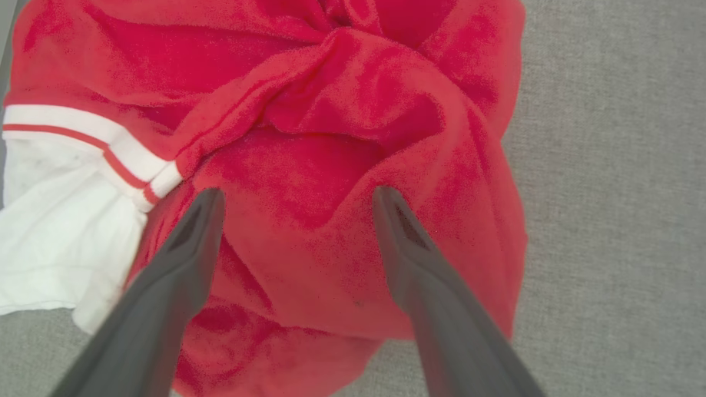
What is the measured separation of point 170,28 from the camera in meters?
0.132

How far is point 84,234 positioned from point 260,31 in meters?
0.104

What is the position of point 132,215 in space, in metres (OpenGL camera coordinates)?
(-0.083, -0.007, -0.135)

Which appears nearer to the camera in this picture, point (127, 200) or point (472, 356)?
point (472, 356)

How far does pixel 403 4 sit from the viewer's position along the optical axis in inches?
5.07

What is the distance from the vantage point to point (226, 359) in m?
0.135

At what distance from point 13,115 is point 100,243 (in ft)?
0.214

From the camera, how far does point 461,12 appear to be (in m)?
0.127

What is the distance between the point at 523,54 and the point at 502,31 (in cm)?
5.4

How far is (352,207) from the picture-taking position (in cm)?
11.6

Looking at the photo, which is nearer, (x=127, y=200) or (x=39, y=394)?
(x=127, y=200)

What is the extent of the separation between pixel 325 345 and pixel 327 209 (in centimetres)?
5.1

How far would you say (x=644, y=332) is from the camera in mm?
166

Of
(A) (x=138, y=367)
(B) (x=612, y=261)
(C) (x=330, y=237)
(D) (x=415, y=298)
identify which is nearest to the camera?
(A) (x=138, y=367)

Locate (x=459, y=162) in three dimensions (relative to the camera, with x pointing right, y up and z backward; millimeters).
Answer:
(31, 11, -117)

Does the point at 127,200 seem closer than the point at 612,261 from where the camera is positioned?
Yes

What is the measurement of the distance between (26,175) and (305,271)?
128 millimetres

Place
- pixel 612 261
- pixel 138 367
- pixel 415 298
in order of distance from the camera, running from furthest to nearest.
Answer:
pixel 612 261, pixel 415 298, pixel 138 367

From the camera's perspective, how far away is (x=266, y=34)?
0.133 meters

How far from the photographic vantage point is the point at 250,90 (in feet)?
0.404

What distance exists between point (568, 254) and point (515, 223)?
5.5cm

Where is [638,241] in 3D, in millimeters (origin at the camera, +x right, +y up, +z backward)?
(118, -18, -168)

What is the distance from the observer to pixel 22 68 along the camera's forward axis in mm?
135
